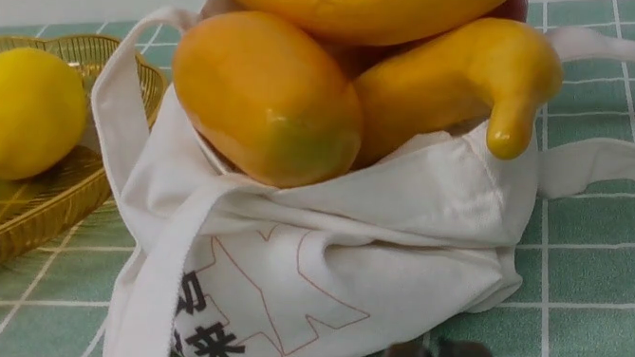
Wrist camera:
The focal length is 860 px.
<question>In this picture, how far from the camera is the spot at x=278, y=342? Reply in plain English.</question>
<answer>Somewhere near 0.325 m.</answer>
<question>In this picture, how far from the camera is the spot at x=159, y=124? Reply in plain English.</question>
<answer>Somewhere near 0.370 m.</answer>
<question>In this picture, how far from the camera is the spot at x=270, y=292? Reply in plain English.</question>
<answer>Somewhere near 0.316 m.</answer>
<question>In this picture, how far from the camera is the spot at x=9, y=25? Reply in plain English.</question>
<answer>Somewhere near 0.705 m.</answer>
<question>In this picture, how far from the camera is the spot at x=222, y=20? Reply in plain English.</question>
<answer>Somewhere near 0.350 m.</answer>
<question>In this picture, how far from the camera is the spot at x=497, y=263? Reply in plain English.</question>
<answer>Somewhere near 0.344 m.</answer>
<question>Estimate depth: the spot at x=546, y=22. Reply in plain English.</question>
<answer>0.590 m from the camera.</answer>
